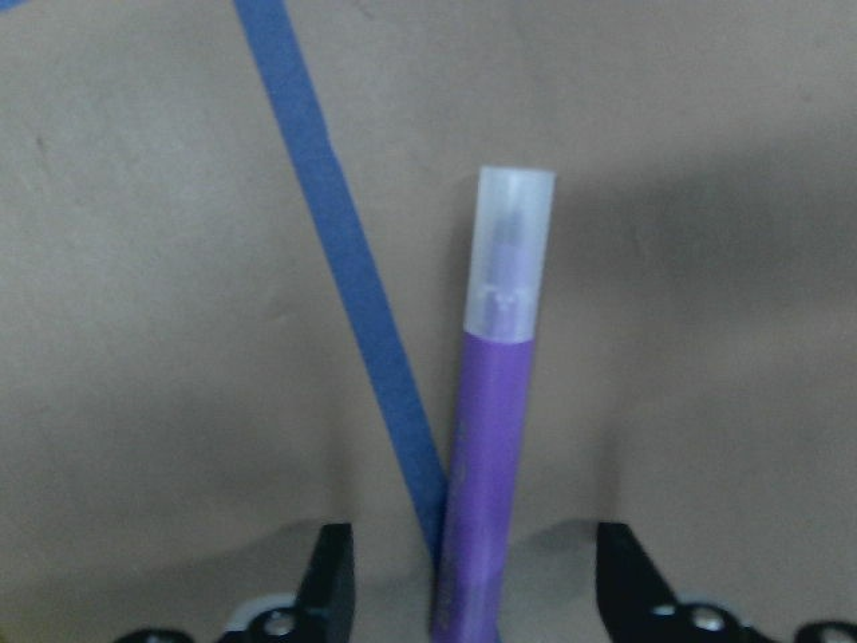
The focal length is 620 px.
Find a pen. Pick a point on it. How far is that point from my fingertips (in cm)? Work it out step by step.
Where the fingertips would meet: pixel (479, 546), depth ≈ 16.0 cm
Pen: pixel (513, 204), depth ≈ 13.0 cm
Forward = object depth - fingertip depth = 13.0 - 16.0 = -3.0 cm
Right of the fingertips ≈ 0.5 cm
Down from the fingertips ≈ -8.3 cm
Distance = sqrt(forward^2 + right^2 + down^2) = sqrt((-3.0)^2 + 0.5^2 + (-8.3)^2) = 8.8 cm
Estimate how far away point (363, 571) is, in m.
0.161
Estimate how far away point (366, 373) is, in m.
0.148
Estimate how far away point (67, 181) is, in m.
0.141
